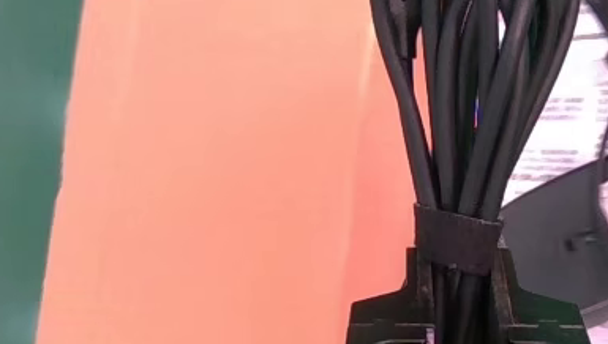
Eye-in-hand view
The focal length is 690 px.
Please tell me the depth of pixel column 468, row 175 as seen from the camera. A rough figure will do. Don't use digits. fourteen centimetres
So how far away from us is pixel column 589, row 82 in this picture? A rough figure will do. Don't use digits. twenty-six centimetres
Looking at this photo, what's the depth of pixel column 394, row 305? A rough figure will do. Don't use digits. fourteen centimetres
